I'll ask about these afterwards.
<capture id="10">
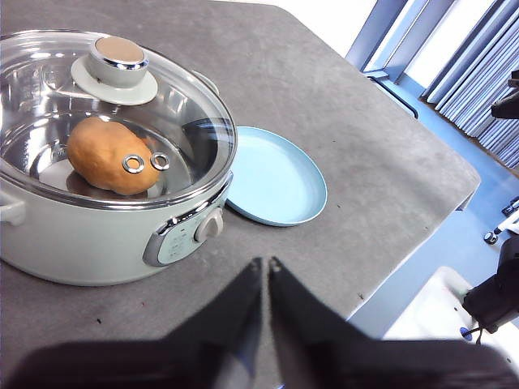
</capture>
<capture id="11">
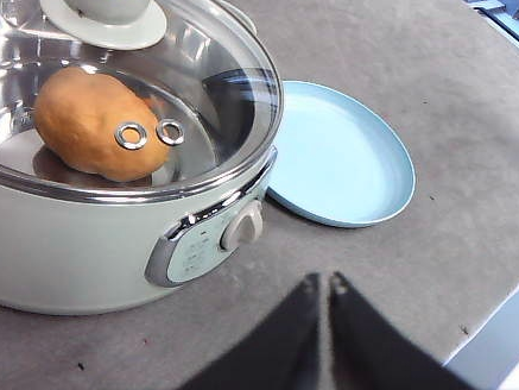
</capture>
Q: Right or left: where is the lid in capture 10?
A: left
